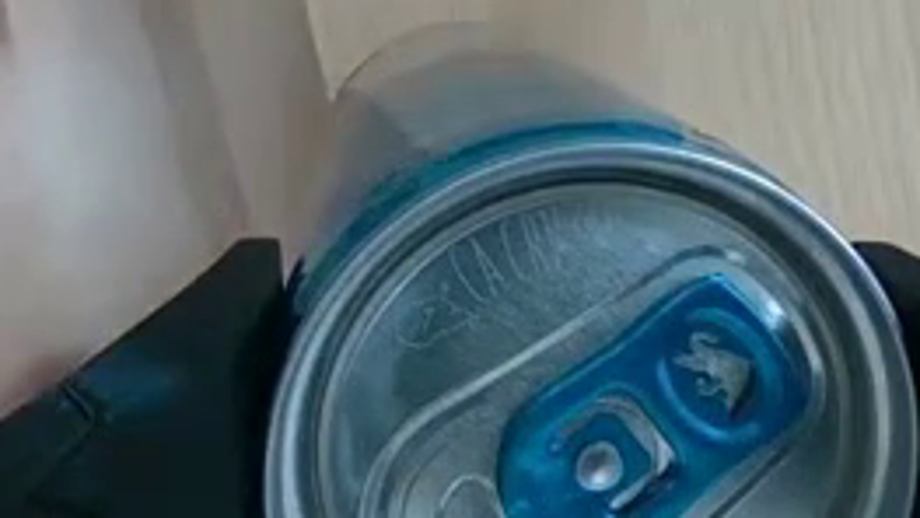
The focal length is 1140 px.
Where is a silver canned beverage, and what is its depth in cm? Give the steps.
Location: (592, 474)
Endpoints: (296, 347), (912, 493)
Span in the image = √((912 − 296)² + (493 − 347)²) = 633 px
Actual span ≈ 5.1 cm
Depth = focal length × actual span ÷ span in the image = 1140 × 5.1 ÷ 633 = 9.2 cm
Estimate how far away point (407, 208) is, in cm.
8.7
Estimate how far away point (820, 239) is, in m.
0.09
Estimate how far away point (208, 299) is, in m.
0.09
